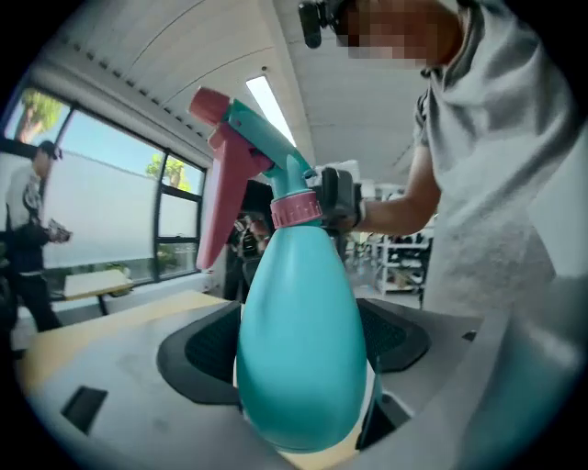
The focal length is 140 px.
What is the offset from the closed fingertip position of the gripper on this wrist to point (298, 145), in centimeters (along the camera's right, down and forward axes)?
(0.5, -175.7, 229.0)

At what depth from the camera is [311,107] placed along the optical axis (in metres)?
1.501

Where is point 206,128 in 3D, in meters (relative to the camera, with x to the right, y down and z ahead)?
(-1.543, -1.782, 1.760)

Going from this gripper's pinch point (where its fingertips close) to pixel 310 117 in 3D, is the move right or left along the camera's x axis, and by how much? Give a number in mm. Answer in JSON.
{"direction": "right", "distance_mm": 192}

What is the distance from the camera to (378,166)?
2.897 metres

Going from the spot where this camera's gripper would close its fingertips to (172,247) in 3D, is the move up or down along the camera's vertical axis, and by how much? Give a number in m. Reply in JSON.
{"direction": "down", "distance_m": 0.188}

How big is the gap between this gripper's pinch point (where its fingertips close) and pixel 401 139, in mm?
3063

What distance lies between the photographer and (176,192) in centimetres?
198.9

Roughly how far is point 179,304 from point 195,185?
2.737 meters

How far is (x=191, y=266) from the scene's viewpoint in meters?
2.411

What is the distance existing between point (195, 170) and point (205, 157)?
39.6cm

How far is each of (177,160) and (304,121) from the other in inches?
92.65

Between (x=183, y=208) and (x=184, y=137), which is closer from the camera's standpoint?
(x=184, y=137)

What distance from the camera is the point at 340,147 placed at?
7.775ft

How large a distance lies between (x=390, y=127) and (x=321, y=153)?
4.603 feet

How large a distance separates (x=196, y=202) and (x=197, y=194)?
0.192m

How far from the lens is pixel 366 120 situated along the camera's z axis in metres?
1.609

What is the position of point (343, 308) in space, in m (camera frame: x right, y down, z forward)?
(0.026, 0.042, 0.070)

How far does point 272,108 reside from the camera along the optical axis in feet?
3.976

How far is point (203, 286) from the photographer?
229.2cm

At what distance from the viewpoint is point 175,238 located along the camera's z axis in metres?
2.028

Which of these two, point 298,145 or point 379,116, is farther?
point 298,145

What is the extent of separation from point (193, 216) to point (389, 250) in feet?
13.512

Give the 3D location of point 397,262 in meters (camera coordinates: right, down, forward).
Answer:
(2.048, 0.580, 2.460)
